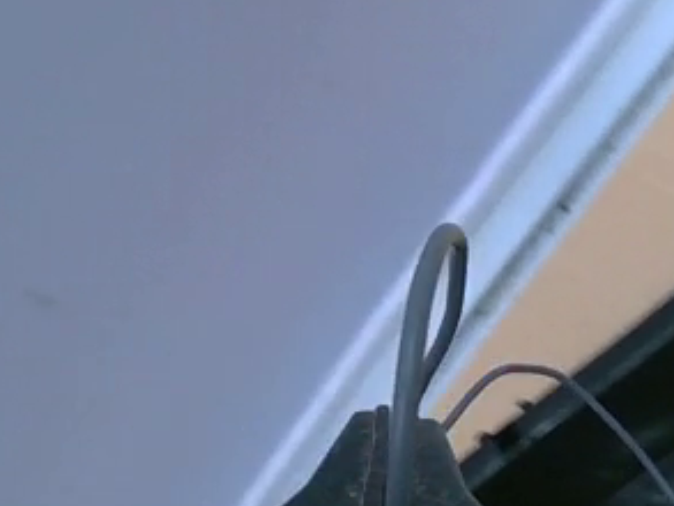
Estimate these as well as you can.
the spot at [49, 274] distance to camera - 26.3 cm.
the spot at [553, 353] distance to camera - 30.9 cm.
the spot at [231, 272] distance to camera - 30.5 cm.
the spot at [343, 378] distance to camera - 36.2 cm.
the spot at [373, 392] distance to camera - 35.3 cm.
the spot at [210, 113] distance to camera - 26.7 cm.
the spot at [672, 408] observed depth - 24.2 cm.
